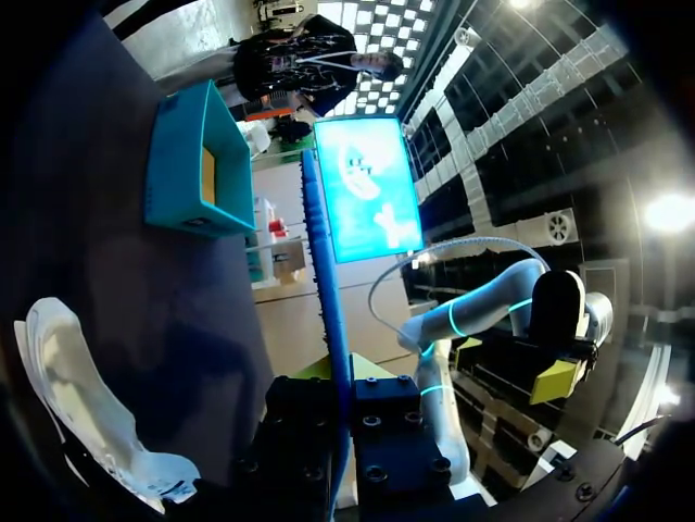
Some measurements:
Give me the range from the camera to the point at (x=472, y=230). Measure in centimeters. About 476.0 centimeters.
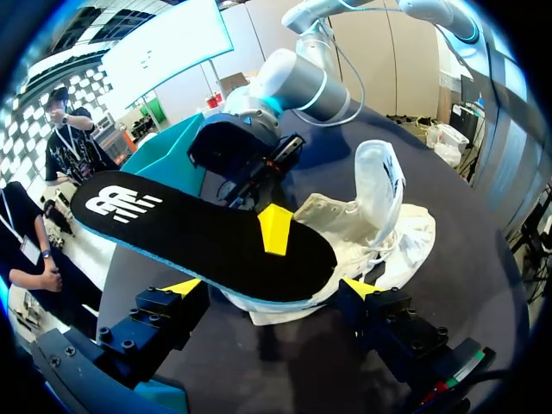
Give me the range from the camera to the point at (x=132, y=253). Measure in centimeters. About 36.5 centimeters.
